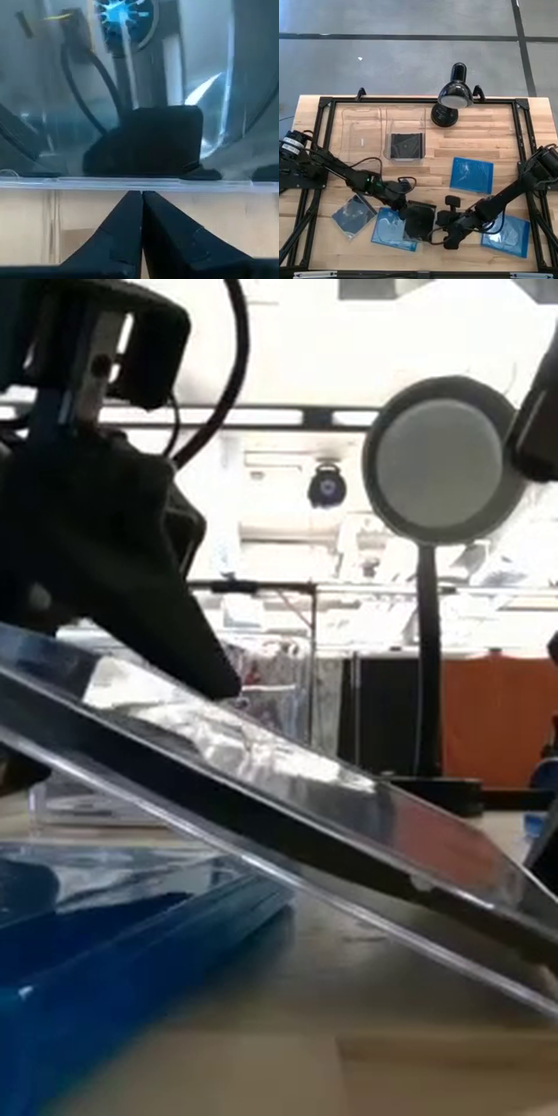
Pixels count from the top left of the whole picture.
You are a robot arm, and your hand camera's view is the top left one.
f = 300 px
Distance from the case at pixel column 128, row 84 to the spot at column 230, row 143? Roughly 4.1cm
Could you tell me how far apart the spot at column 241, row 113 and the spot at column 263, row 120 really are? Roughly 0.8cm
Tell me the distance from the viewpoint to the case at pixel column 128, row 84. Roughly 10.6cm
